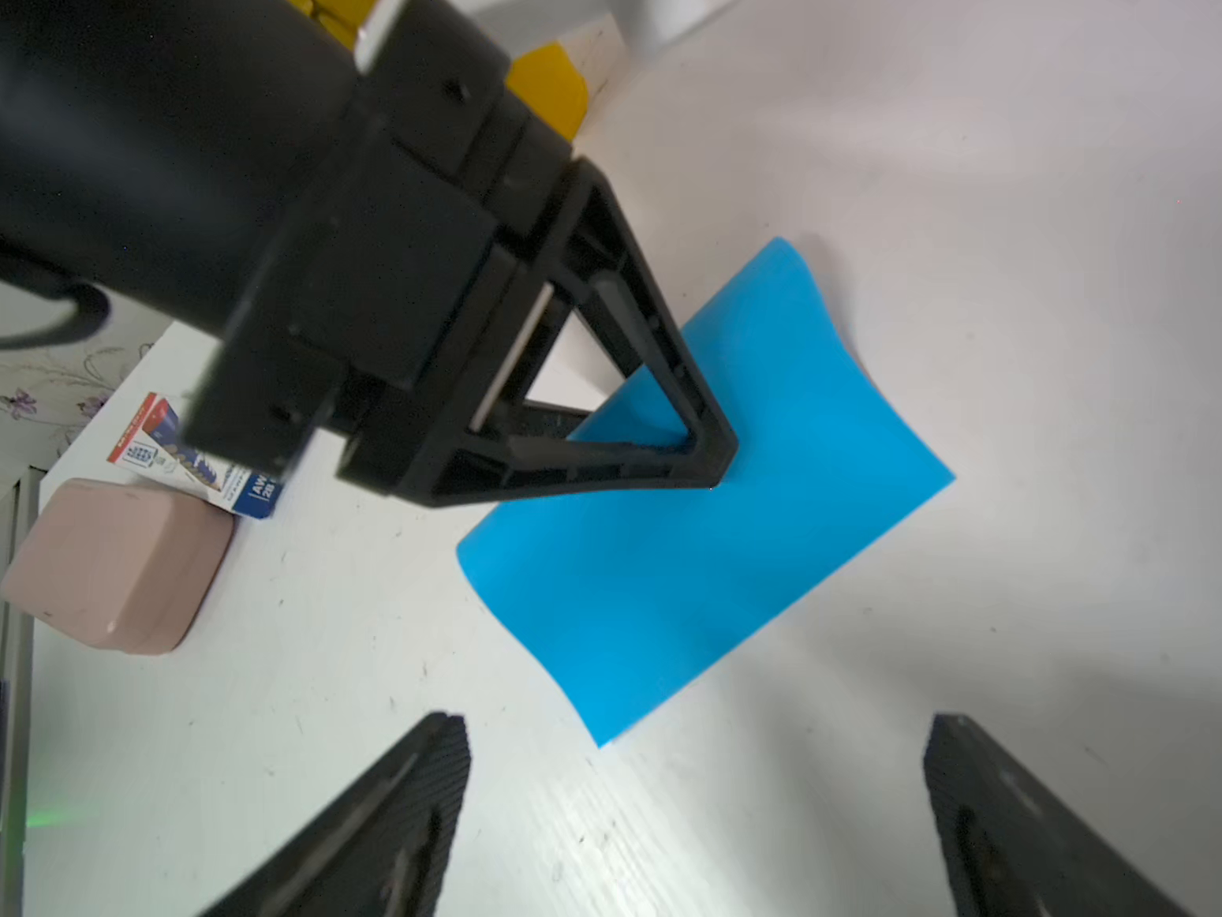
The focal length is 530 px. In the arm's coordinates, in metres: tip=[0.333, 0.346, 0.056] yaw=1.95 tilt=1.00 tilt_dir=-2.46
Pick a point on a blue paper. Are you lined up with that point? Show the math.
Blue paper: at (635, 583)
Going straight down, the gripper lands at: (767, 740)
Offset right in the image ≈ -0.032 m
Offset up in the image ≈ 0.036 m
Image right, in the arm's axes = (cos(yaw), sin(yaw)) = (cos(1.95), sin(1.95)) = (-0.370, 0.929)
Image up, in the arm's axes = (-sin(yaw), cos(yaw)) = (-0.929, -0.370)
Move = offset right × image right + offset up × image up = -0.032 × (-0.370, 0.929) + 0.036 × (-0.929, -0.370) = (-0.022, -0.043) m
New position = tip + move = (0.333, 0.346) + (-0.022, -0.043) = (0.311, 0.303) m
Length of the move = √((-0.022)² + (-0.043)²) = 0.048 m
Lined up (within 0.02 m)? 0.048 ≥ 0.02, so no
